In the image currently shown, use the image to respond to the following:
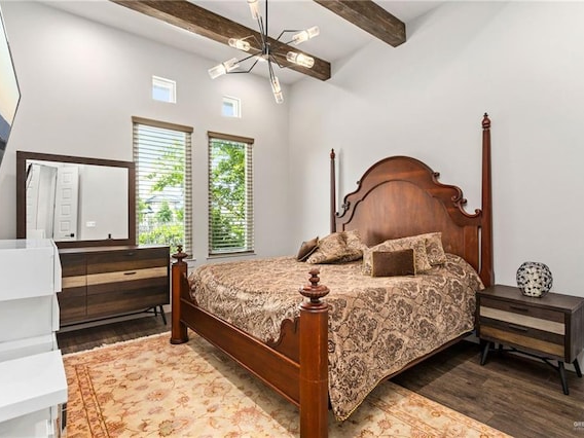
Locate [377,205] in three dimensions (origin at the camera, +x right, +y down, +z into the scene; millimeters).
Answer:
(1044, -167, 3997)

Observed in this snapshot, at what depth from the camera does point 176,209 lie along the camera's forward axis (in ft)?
14.7

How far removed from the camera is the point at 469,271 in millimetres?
2963

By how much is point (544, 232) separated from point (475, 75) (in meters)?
1.62

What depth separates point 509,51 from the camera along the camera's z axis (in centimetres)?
295

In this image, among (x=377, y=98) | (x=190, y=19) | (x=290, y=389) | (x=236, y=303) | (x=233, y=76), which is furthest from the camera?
(x=233, y=76)

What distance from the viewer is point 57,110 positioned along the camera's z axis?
3.68m

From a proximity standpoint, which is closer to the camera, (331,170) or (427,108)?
(427,108)

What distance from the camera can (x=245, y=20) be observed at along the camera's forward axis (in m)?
3.80

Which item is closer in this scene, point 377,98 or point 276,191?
point 377,98

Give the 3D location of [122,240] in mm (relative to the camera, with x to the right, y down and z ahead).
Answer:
(-2013, 252, 4046)

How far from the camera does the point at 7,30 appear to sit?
11.2 ft

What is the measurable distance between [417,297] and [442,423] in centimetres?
78

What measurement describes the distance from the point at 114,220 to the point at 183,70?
7.11 ft

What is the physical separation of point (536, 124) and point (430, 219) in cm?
124

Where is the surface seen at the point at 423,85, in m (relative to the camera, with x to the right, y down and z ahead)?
(1.46, -1.48, 3.66)

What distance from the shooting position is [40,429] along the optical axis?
0.99 m

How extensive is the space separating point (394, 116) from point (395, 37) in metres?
0.85

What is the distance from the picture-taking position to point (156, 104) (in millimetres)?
4313

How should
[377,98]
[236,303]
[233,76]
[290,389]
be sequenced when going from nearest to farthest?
[290,389] → [236,303] → [377,98] → [233,76]

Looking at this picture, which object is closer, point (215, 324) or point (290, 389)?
point (290, 389)

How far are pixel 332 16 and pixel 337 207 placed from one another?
2.32 m

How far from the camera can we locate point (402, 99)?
12.7 ft
